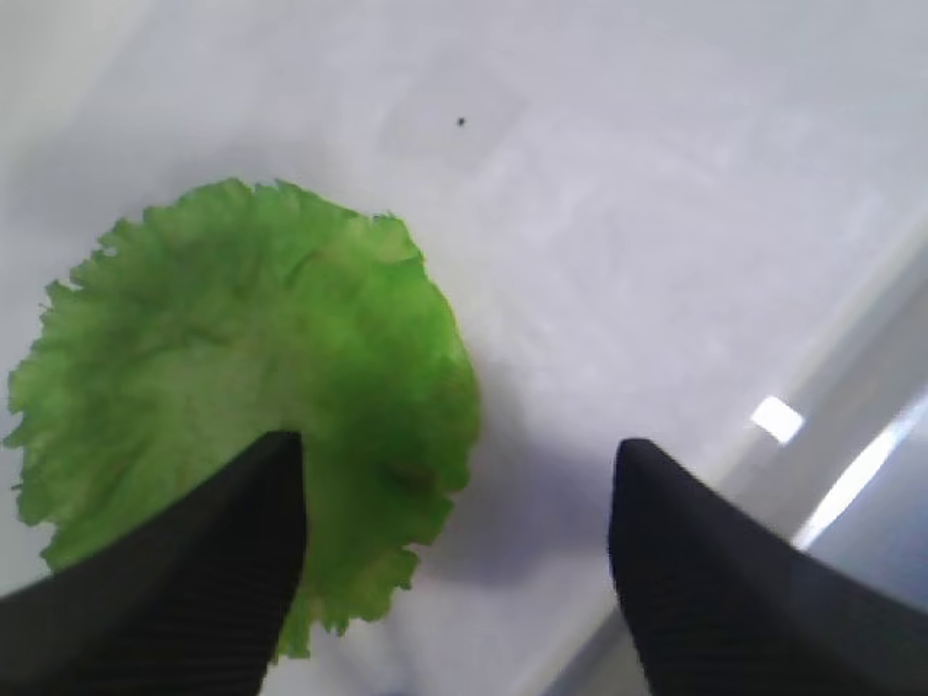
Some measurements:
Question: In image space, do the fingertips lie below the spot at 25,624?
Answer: No.

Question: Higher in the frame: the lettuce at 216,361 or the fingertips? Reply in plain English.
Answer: The lettuce at 216,361 is higher in the frame.

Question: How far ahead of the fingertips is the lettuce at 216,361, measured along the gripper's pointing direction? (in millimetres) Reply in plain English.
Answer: The lettuce at 216,361 lies ahead of the gripper tips, along the gripper axis, by 55 mm.

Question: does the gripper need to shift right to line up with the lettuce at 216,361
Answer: no

